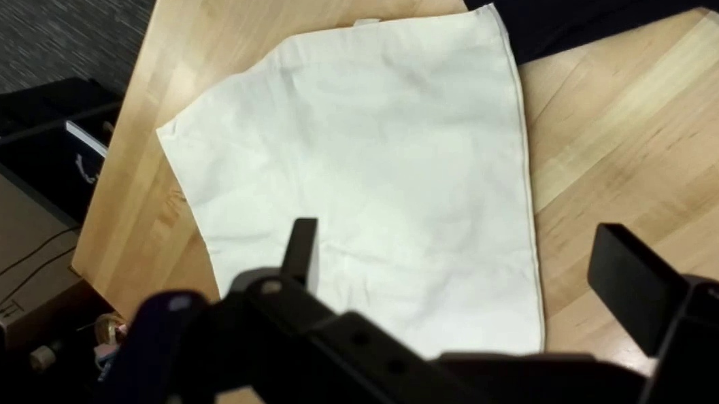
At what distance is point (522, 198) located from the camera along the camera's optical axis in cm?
41.5

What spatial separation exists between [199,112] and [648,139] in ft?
1.383

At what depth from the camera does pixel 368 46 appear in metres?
0.412

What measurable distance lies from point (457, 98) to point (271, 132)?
19.8 cm

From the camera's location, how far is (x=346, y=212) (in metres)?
0.505

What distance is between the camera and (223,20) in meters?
0.472

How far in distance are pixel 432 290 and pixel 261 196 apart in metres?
0.210

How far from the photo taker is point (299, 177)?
1.682ft

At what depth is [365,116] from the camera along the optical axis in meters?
0.447

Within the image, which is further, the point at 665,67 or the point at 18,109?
the point at 18,109

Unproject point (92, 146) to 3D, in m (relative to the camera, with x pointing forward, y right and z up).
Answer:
(1.462, -0.777, 0.162)

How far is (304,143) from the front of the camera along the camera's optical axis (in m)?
0.491

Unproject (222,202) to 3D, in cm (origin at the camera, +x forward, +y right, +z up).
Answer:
(57.7, -15.7, 0.0)

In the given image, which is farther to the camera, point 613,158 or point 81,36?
point 81,36

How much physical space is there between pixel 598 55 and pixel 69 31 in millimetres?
2069

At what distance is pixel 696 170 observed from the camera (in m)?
0.349

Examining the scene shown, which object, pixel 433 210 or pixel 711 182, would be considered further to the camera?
pixel 433 210

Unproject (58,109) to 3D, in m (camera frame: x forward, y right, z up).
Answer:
(1.746, -1.050, 0.325)

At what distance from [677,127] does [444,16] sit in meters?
0.183

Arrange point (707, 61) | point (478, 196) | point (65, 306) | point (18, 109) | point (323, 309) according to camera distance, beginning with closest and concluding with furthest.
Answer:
point (323, 309) → point (707, 61) → point (478, 196) → point (65, 306) → point (18, 109)

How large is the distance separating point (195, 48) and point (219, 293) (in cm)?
31.2

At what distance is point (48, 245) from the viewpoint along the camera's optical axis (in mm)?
1272

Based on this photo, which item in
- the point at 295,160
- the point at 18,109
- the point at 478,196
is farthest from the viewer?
the point at 18,109
